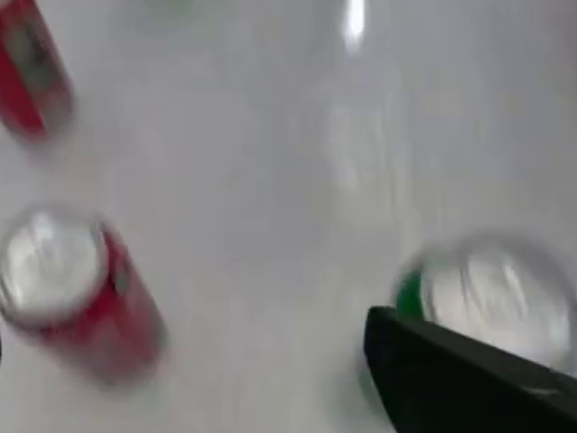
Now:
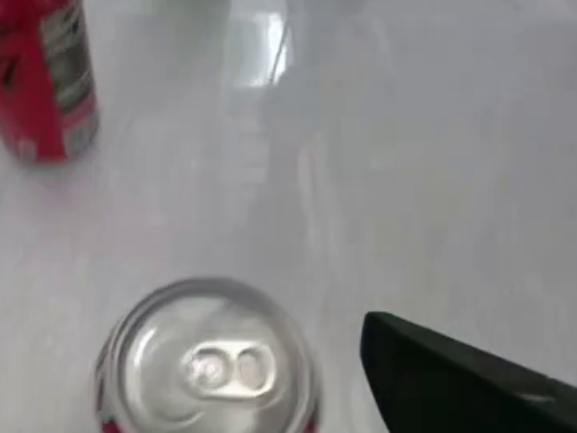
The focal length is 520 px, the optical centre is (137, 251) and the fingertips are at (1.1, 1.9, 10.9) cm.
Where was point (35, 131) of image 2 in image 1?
[18, 112]
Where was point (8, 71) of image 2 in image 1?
out of view
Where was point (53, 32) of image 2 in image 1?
[20, 46]
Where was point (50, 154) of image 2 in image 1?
[33, 127]
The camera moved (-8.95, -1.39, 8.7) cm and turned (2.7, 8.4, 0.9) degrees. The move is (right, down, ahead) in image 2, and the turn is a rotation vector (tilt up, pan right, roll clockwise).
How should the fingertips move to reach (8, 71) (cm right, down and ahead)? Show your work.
In image 1: out of view, so can't triangulate
Depth ≈ 25.4 cm
Right of the camera = (x - centre x) · depth / focal length = (8 - 137) · 25.4 / 520 = -6.3 cm
Down from the camera = (y - centre y) · depth / focal length = (71 - 251) · 25.4 / 520 = -8.8 cm
Offset = (right, down, depth) - fingertips = (-6.3, -8.8, 25.4) - (1.1, 1.9, 10.9) = (-7.4, -10.7, 14.5) cm
Between the fingers? no
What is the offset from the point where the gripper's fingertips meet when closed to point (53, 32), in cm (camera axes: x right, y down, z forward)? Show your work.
In image 1: (20, 46)
Lens distortion: small
Without the rotation = (20, 46) rotated by (-2.7, -8.4, -0.9) degrees = (-64, 68)
Disparity in x = -64 - 53 = -117 px
Pixels from centre = -64 - 137 = -201 px
Depth = (focal length · move right - pixels from centre · move ahead) / disparity = (520 · (-8.95) - (-201) · 8.7) / (-117) = (-4654 - (-1748.7)) / (-117) = -2905.3 / (-117) = 24.8 cm
Right of the camera = (x - centre x) · depth / focal length = (53 - 137) · 24.8 / 520 = -4.0 cm
Down from the camera = (y - centre y) · depth / focal length = (32 - 251) · 24.8 / 520 = -10.4 cm
Offset = (right, down, depth) - fingertips = (-4.0, -10.4, 24.8) - (1.1, 1.9, 10.9) = (-5.1, -12.3, 13.9) cm
Between the fingers? no
